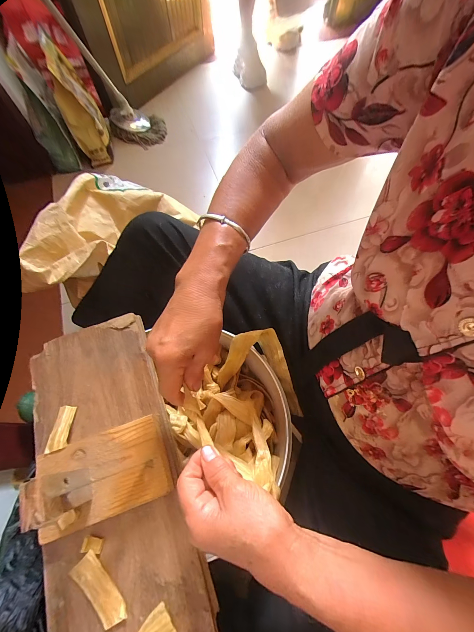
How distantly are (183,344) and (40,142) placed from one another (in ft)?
3.939

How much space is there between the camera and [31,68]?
0.892m

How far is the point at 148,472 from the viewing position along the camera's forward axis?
0.971 feet

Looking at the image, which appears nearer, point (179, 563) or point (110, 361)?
point (179, 563)

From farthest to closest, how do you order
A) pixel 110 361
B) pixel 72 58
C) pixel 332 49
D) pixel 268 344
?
pixel 332 49 > pixel 72 58 > pixel 268 344 > pixel 110 361

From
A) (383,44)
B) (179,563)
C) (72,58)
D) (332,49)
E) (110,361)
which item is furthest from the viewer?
(332,49)

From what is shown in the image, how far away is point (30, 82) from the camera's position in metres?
0.823

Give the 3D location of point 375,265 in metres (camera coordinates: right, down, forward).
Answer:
(0.126, -0.046, 0.232)

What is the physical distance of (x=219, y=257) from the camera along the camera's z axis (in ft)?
0.860

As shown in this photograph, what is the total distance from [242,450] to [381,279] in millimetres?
281

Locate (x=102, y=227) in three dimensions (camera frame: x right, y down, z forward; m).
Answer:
(-0.280, -0.185, 0.535)

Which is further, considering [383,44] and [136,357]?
[136,357]

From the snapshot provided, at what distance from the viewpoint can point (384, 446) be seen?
273mm

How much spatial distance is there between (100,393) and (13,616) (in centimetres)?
25.4

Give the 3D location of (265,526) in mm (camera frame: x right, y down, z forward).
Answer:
(22, 161, 196)

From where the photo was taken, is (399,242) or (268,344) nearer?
(399,242)

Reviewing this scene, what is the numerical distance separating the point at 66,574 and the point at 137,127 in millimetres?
1454

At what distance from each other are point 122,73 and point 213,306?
5.019 ft

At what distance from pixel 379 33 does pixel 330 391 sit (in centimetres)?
30.9

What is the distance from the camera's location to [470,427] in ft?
0.583

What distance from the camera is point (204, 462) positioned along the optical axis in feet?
0.811

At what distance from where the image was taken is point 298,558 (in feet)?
0.624

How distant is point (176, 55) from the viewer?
3.983ft
